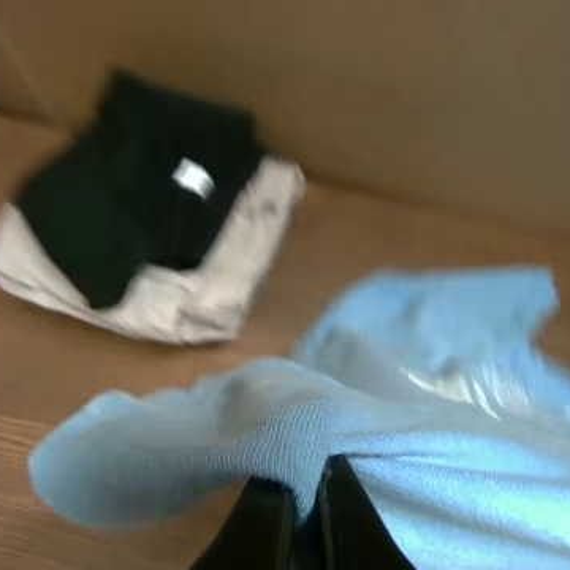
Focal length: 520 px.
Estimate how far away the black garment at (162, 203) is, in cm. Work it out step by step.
True size ≈ 17.0 cm
Opposite edges: (79, 136), (211, 243)
Size in pixels = √((211 − 79)² + (243 − 136)²) = 170 px
Distance from the camera = focal length × true size ÷ size in pixels = 520 × 17.0 ÷ 170 = 52.0 cm
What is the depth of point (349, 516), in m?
0.07
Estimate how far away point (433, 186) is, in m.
0.65
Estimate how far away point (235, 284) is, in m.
0.51
